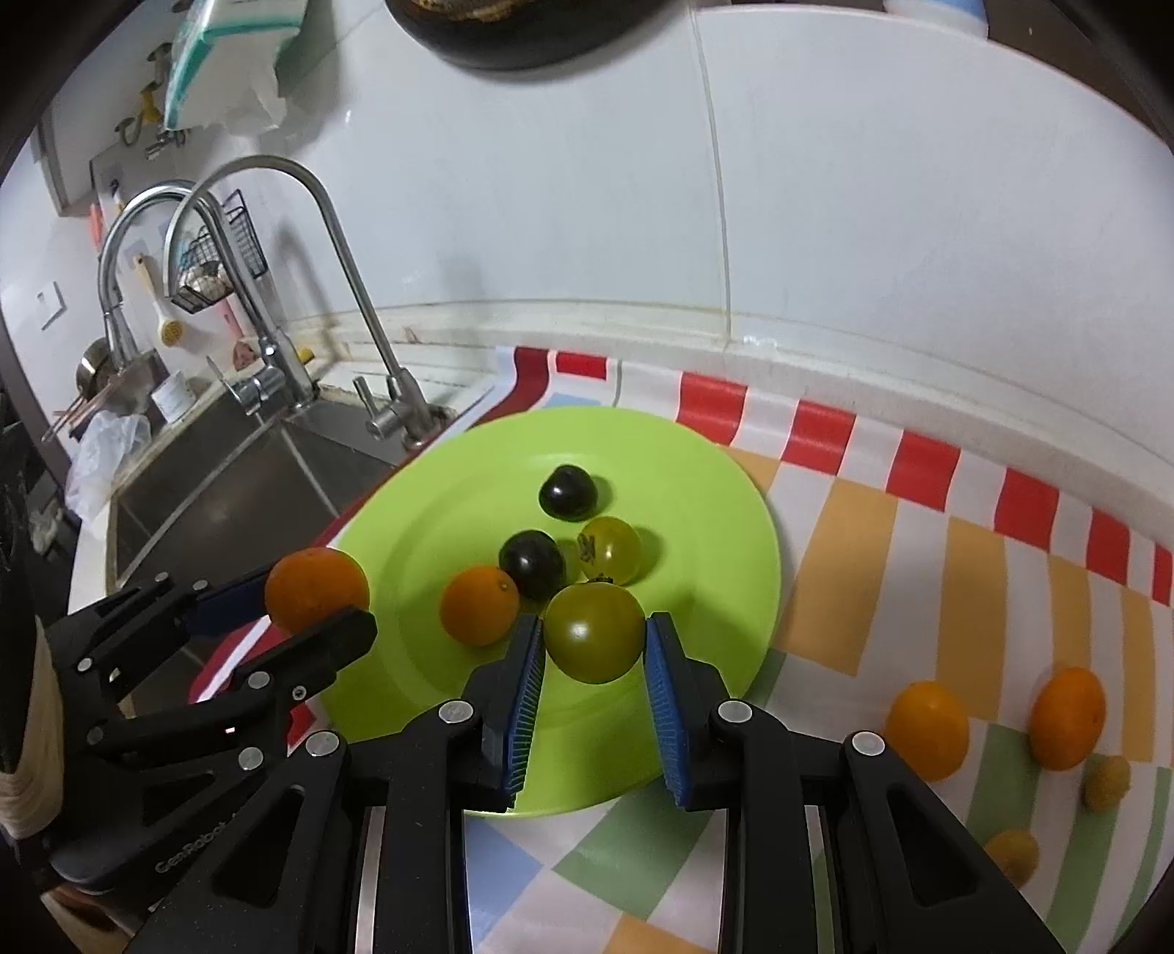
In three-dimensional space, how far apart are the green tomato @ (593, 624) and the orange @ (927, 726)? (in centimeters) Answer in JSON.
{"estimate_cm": 11.6}
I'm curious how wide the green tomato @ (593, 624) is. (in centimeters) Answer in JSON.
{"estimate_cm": 2.7}
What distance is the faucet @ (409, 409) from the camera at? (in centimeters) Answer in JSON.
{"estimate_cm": 32.2}
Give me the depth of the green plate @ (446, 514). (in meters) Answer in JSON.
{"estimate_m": 0.242}
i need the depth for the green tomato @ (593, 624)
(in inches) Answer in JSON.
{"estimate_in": 4.4}
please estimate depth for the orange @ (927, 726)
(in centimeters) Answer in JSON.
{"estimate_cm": 10.4}
